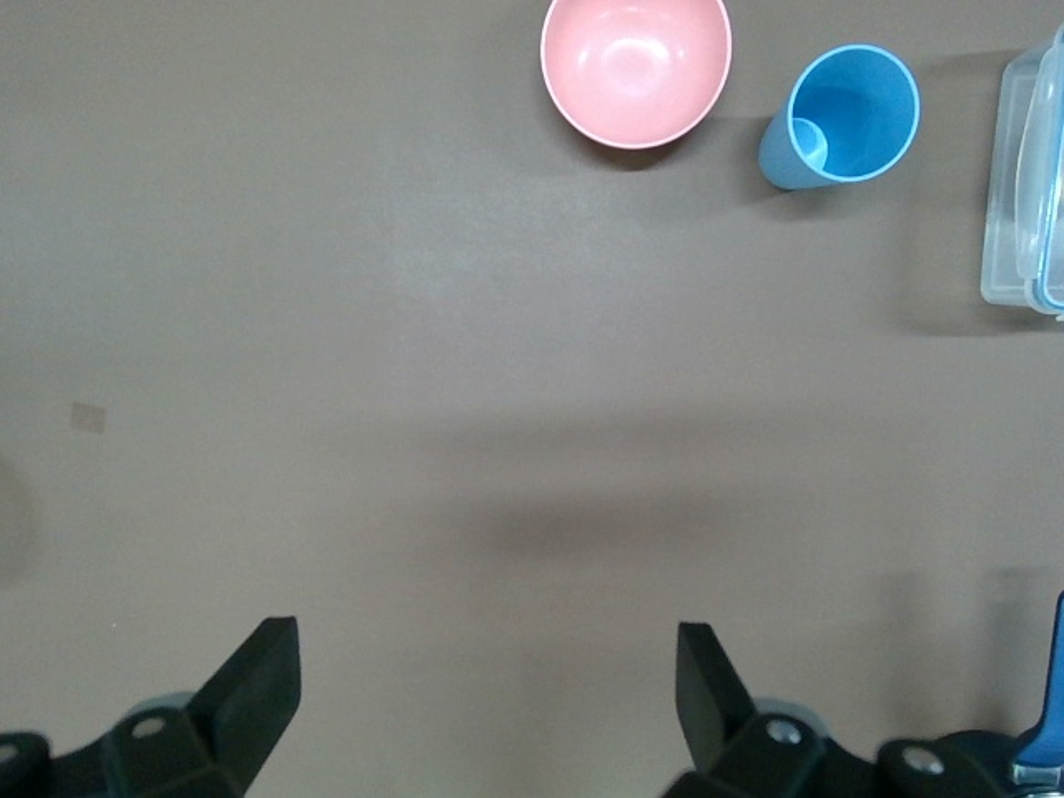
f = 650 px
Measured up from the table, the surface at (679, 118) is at 3.3 cm.
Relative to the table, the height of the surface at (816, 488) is 0.0 cm.
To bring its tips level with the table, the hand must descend 38.6 cm.
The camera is 53.9 cm above the table.
